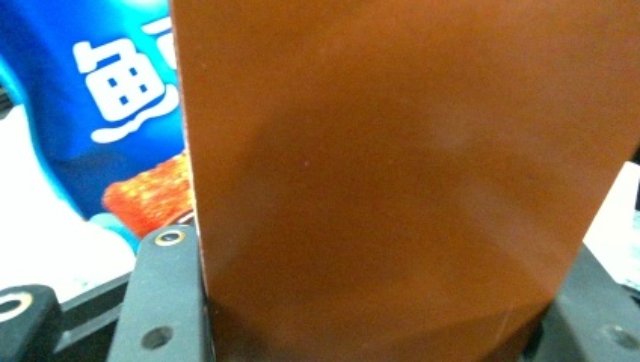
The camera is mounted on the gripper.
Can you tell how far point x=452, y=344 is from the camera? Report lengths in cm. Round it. It's about 7 cm away.
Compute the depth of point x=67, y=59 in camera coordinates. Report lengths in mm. Roughly 113 mm from the viewpoint.
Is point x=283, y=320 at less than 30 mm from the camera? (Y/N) N
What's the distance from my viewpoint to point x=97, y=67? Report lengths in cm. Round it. It's roughly 12 cm from the lens.
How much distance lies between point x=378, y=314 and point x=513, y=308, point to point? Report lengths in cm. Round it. Approximately 3 cm.
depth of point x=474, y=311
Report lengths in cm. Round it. 7 cm, roughly.
